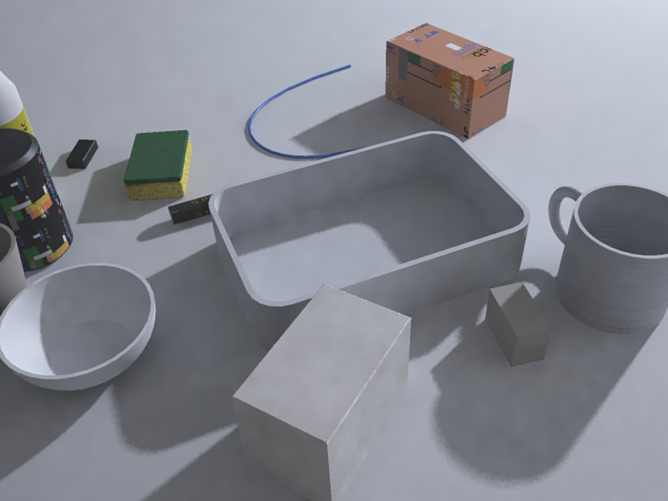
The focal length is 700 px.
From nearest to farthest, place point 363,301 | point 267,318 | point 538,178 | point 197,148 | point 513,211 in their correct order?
point 363,301
point 267,318
point 513,211
point 538,178
point 197,148

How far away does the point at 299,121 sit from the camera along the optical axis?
80.2cm

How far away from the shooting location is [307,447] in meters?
0.412

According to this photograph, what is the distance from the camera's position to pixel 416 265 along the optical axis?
540mm

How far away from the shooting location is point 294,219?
26.28 inches

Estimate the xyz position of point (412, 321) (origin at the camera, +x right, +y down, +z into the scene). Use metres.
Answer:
(0.064, 0.058, 0.570)

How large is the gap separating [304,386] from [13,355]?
9.56 inches

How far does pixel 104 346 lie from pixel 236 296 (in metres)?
0.114

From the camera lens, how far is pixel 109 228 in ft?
2.206

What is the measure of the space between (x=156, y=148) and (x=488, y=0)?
57.5 cm

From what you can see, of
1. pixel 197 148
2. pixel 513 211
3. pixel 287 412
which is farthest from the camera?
pixel 197 148

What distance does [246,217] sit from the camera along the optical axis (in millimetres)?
649

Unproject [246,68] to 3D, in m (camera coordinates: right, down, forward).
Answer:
(-0.113, -0.236, 0.902)

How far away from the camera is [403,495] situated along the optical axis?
458 mm

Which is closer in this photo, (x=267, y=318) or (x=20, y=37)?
(x=267, y=318)

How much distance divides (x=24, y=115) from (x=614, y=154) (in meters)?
0.584

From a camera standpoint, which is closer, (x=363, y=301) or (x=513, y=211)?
(x=363, y=301)

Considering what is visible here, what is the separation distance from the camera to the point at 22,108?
25.05 inches

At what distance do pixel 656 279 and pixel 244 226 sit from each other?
354 millimetres

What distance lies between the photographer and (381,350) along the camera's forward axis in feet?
1.462

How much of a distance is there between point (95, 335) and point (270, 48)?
516 mm

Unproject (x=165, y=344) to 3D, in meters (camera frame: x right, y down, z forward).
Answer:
(-0.136, 0.076, 0.562)

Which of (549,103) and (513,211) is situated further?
(549,103)
